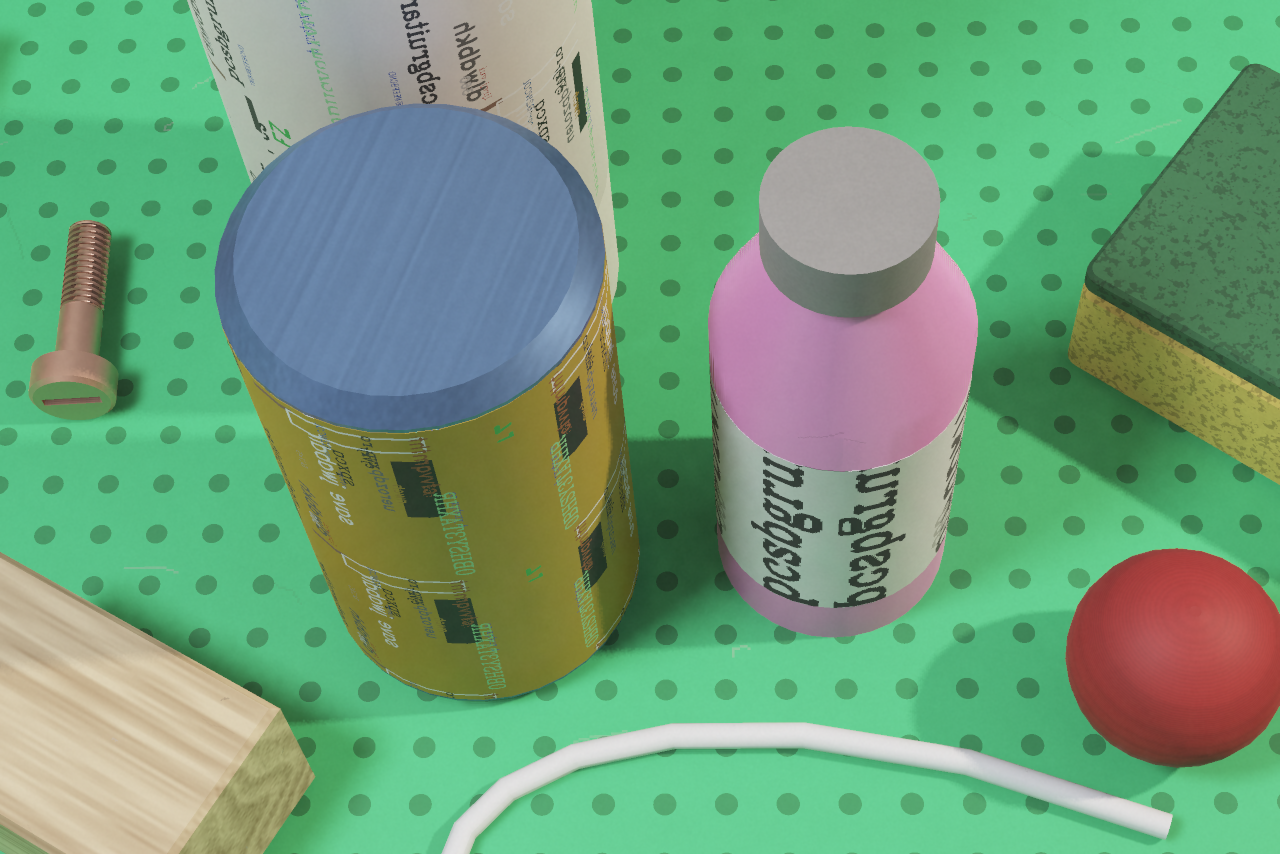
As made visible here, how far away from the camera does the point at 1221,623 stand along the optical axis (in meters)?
0.407

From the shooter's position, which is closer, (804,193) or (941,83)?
(804,193)

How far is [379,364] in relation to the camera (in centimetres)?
35.0

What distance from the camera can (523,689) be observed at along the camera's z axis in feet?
1.462

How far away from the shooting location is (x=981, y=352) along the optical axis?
0.487m

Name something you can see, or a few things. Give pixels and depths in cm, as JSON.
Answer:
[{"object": "ball", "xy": [1176, 657], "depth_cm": 40.5}, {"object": "bottle", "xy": [839, 387], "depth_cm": 37.4}]

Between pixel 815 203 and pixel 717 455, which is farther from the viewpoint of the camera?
pixel 717 455

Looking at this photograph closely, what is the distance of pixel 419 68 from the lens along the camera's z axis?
384 mm

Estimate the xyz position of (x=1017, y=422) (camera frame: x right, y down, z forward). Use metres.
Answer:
(0.083, -0.001, 0.478)

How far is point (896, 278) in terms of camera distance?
35.7cm

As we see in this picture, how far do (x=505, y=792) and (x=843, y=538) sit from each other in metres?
0.087

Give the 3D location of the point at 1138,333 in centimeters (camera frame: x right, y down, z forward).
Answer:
(10.5, -2.0, 45.7)

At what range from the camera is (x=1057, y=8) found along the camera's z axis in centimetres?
53.5

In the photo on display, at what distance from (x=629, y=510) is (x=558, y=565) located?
0.030 metres

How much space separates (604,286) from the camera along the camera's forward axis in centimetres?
36.4

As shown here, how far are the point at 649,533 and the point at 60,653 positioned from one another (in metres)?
0.126

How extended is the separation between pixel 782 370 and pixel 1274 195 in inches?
5.67

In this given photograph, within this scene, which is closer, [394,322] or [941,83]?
[394,322]
